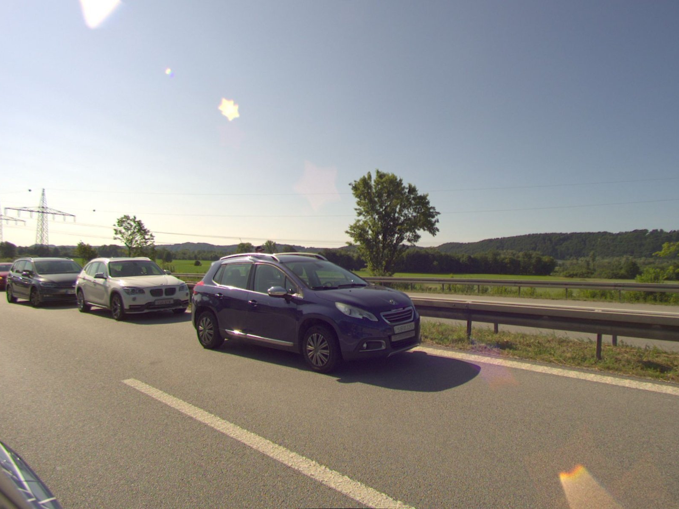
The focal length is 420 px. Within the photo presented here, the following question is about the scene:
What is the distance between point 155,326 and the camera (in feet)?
31.7

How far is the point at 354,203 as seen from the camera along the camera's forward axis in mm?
32536

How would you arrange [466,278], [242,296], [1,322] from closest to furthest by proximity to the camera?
[242,296] → [1,322] → [466,278]

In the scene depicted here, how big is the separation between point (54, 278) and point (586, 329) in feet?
51.1

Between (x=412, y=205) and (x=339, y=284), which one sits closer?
(x=339, y=284)

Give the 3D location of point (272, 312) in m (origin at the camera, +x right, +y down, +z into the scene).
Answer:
(-0.93, 0.79, 5.95)

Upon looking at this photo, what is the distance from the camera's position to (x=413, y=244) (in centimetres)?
2914

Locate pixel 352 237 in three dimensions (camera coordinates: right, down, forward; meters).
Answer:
(0.93, -1.18, 30.07)

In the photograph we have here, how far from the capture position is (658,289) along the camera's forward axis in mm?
15706

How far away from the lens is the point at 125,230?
210ft

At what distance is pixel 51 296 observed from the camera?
45.7 ft

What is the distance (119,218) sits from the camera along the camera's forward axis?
211 ft

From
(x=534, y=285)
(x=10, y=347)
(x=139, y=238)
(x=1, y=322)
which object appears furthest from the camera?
(x=139, y=238)

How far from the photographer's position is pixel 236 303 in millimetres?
6446

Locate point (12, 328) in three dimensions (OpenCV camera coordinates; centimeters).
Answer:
(-741, 162, 977)

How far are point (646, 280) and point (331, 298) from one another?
1910cm

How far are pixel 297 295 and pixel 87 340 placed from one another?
490 cm

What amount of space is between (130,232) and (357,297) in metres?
69.0

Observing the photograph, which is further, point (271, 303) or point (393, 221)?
point (393, 221)

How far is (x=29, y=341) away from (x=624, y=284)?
62.6 ft

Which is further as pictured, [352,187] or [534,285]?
[352,187]

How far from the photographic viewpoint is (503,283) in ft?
65.0

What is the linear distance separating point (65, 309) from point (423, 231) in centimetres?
2489
